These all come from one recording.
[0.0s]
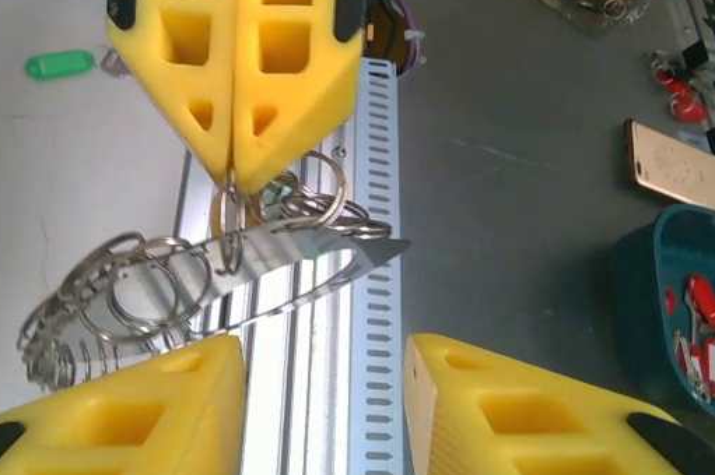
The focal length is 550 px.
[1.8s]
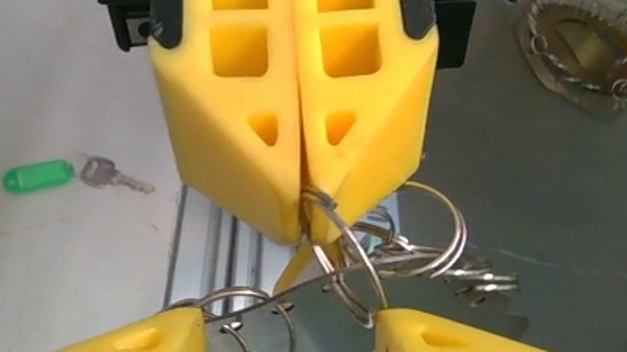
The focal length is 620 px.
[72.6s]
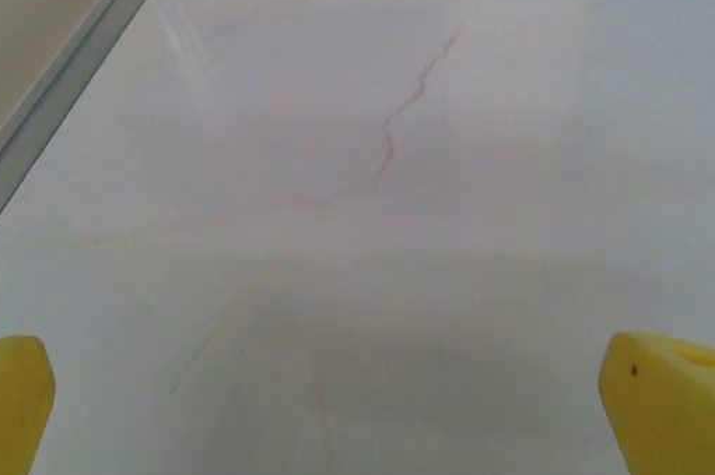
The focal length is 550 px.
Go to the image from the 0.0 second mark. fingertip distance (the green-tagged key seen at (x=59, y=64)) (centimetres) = 38
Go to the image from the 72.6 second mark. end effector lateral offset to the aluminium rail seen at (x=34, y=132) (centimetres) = left: 17
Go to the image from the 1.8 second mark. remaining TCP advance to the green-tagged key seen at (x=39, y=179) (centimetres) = 30
